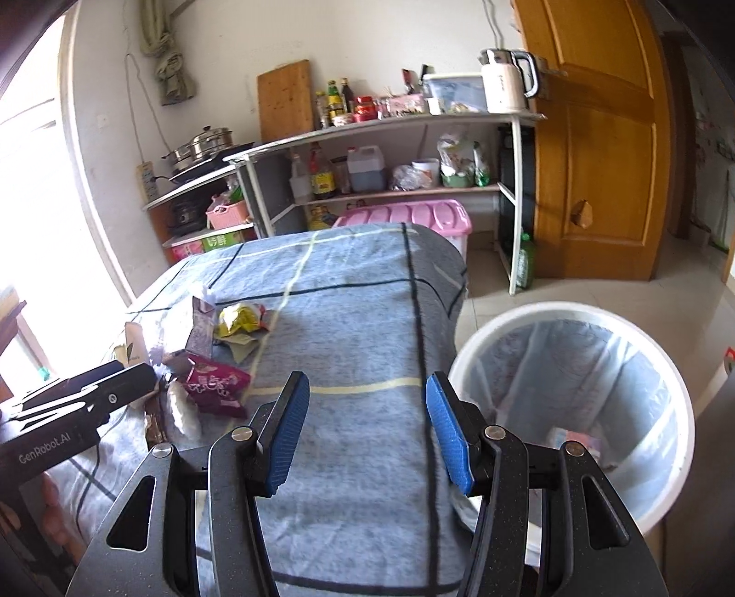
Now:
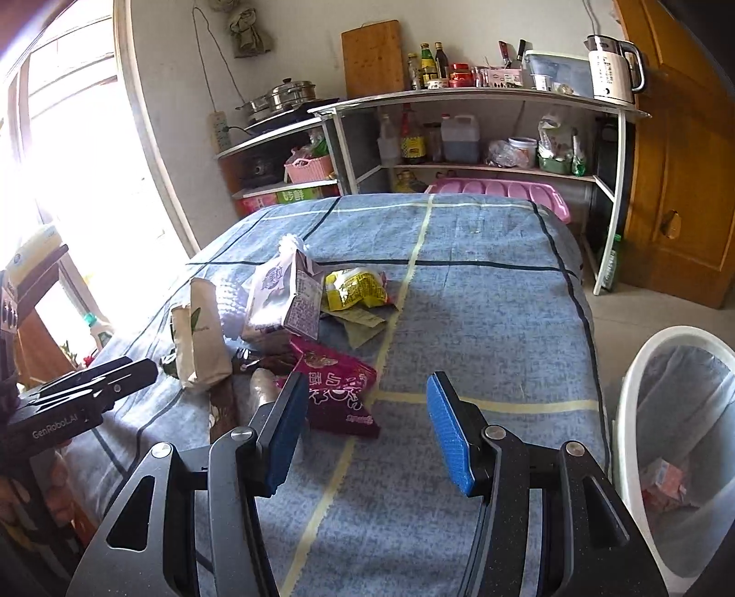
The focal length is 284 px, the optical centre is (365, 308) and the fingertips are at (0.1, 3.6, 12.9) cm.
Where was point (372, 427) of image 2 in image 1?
[239, 409]
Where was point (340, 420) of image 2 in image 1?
[218, 406]
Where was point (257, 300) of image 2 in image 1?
[171, 335]
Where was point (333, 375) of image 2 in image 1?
[213, 377]
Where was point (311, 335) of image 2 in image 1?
[206, 355]
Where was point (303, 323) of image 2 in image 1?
[198, 346]
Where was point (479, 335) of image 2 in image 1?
[322, 340]
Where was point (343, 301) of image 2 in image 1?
[228, 329]
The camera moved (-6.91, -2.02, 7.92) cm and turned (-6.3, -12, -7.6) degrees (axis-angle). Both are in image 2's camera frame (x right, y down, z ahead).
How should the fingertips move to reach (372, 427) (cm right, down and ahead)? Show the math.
In image 1: (239, 409)
Lens distortion: too large to triangulate
Depth ≈ 15.0 cm
Right of the camera ≈ 0.4 cm
Down from the camera ≈ 6.7 cm
From the fingertips = (right, down, depth) - fingertips = (0.4, 6.7, 15.0) - (0.1, 3.6, 12.9) = (0.3, 3.1, 2.1) cm
Would the fingertips close on that exact spot? no
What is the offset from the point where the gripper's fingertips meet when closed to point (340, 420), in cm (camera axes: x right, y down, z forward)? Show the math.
In image 1: (218, 406)
Lens distortion: too large to triangulate
Depth ≈ 14.7 cm
Right of the camera ≈ -1.4 cm
Down from the camera ≈ 6.1 cm
From the fingertips = (right, down, depth) - fingertips = (-1.4, 6.1, 14.7) - (0.1, 3.6, 12.9) = (-1.5, 2.5, 1.8) cm
Would the fingertips close on that exact spot? no
